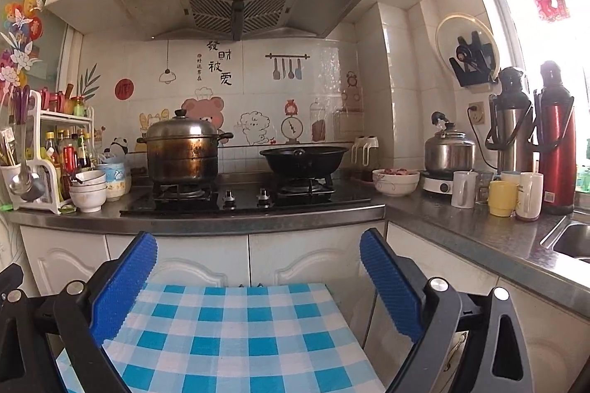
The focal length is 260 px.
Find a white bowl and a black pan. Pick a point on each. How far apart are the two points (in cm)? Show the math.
White bowl: pixel (89, 202), depth ~ 61.5 cm
Black pan: pixel (294, 162), depth ~ 81.5 cm
Gap across the image ~ 61.6 cm
Depth gap = 81.5 - 61.5 = 20.0 cm
Straight-line distance = sqrt(gap across the image**2 + depth gap**2) = sqrt(61.6**2 + 20.0**2) = 64.8 cm
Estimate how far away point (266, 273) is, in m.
0.662
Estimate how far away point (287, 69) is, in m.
1.154
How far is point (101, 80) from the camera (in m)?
1.058
